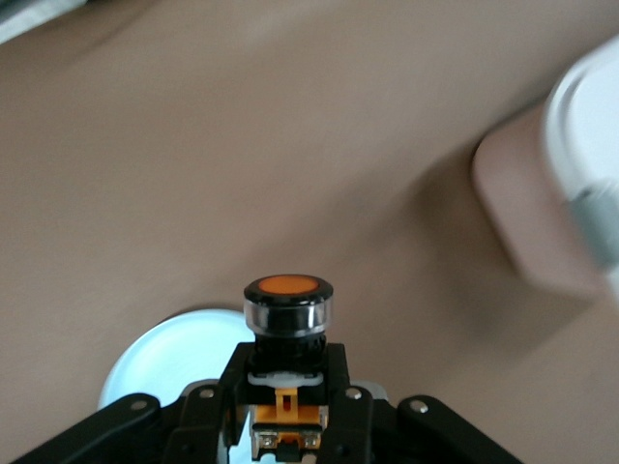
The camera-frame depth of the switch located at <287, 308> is 126 mm.
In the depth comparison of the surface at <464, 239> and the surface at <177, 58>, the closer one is the surface at <177, 58>.
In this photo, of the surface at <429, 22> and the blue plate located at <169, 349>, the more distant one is the surface at <429, 22>.
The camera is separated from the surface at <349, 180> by 407 mm.
